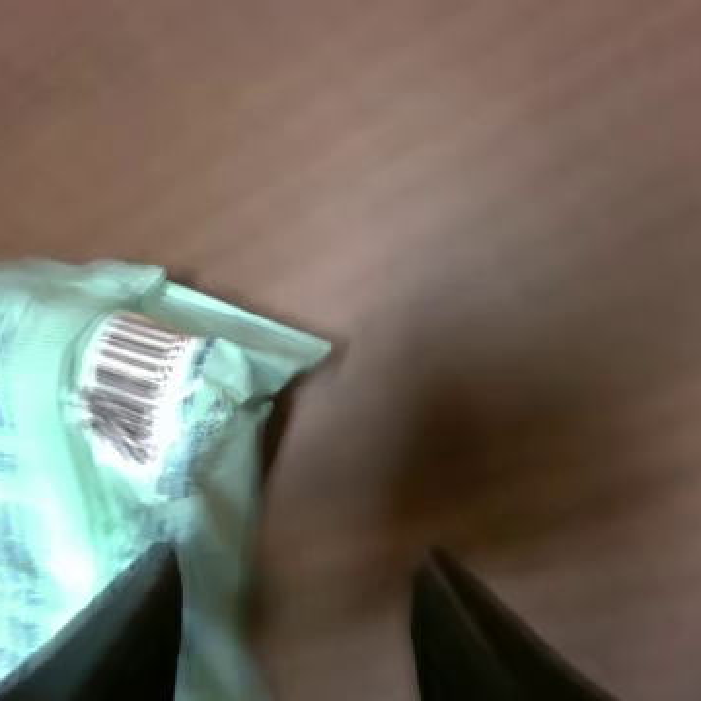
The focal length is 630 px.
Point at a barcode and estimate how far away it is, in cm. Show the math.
Location: (137, 347)
Edges: (111, 442), (148, 319)
Span in the image = sqrt((148 - 111)**2 + (442 - 319)**2) = 128 px
Real span ~ 2.1 cm
Depth = focal length * real span / span in the image = 630 * 2.1 / 128 = 10.3 cm
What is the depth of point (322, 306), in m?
0.126
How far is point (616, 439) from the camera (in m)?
0.115
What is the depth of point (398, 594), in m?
0.123
